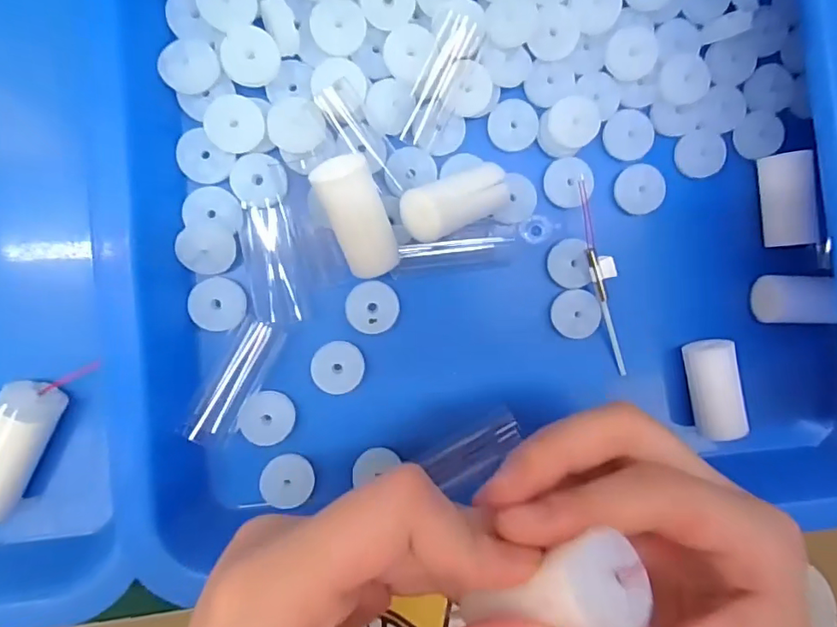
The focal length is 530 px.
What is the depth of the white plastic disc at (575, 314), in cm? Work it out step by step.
Edges: (549, 315), (601, 315)
True size ≈ 2.3 cm
Size in pixels = 601 − 549 = 52 px
Depth = focal length × true size ÷ size in pixels = 530 × 2.3 ÷ 52 = 23.4 cm
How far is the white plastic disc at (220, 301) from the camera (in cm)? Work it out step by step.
Edges: (186, 304), (247, 304)
True size ≈ 2.4 cm
Size in pixels = 247 − 186 = 61 px
Depth = focal length × true size ÷ size in pixels = 530 × 2.4 ÷ 61 = 20.9 cm
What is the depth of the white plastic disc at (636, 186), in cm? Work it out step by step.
Edges: (613, 189), (666, 189)
True size ≈ 2.3 cm
Size in pixels = 666 − 613 = 53 px
Depth = focal length × true size ÷ size in pixels = 530 × 2.3 ÷ 53 = 23.0 cm
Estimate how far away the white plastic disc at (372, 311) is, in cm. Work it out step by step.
Edges: (344, 308), (400, 308)
True size ≈ 2.3 cm
Size in pixels = 400 − 344 = 56 px
Depth = focal length × true size ÷ size in pixels = 530 × 2.3 ÷ 56 = 21.8 cm
